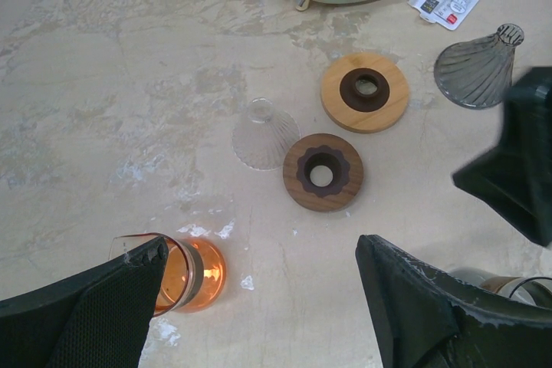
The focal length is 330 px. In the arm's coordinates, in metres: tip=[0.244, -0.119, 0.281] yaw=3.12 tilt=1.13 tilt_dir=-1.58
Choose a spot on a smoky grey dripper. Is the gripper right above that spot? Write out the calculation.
Smoky grey dripper: at (480, 67)
Going straight down, the gripper lands at: (283, 272)
Error right in the picture ≈ 0.268 m
Error up in the picture ≈ 0.265 m
Picture right, in the arm's axes = (cos(yaw), sin(yaw)) = (cos(3.12), sin(3.12)) = (-1.000, 0.022)
Picture up, in the arm's axes = (-sin(yaw), cos(yaw)) = (-0.022, -1.000)
Move = error right × picture right + error up × picture up = 0.268 × (-1.000, 0.022) + 0.265 × (-0.022, -1.000) = (-0.274, -0.259) m
Goal = tip + move = (0.244, -0.119) + (-0.274, -0.259) = (-0.030, -0.378) m
Distance to move = √((-0.274)² + (-0.259)²) = 0.377 m
Lined up (within 0.02 m)? 0.377 ≥ 0.02, so no
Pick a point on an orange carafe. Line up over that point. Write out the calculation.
Orange carafe: at (185, 273)
Going straight down, the gripper lands at: (283, 272)
Error right in the picture ≈ -0.083 m
Error up in the picture ≈ -0.007 m
Picture right, in the arm's axes = (cos(yaw), sin(yaw)) = (cos(3.12), sin(3.12)) = (-1.000, 0.022)
Picture up, in the arm's axes = (-sin(yaw), cos(yaw)) = (-0.022, -1.000)
Move = error right × picture right + error up × picture up = -0.083 × (-1.000, 0.022) + (-0.007) × (-0.022, -1.000) = (0.083, 0.005) m
Goal = tip + move = (0.244, -0.119) + (0.083, 0.005) = (0.327, -0.114) m
Distance to move = √(0.083² + 0.005²) = 0.083 m
Lined up to begin with (within 0.02 m)? 0.083 ≥ 0.02, so no
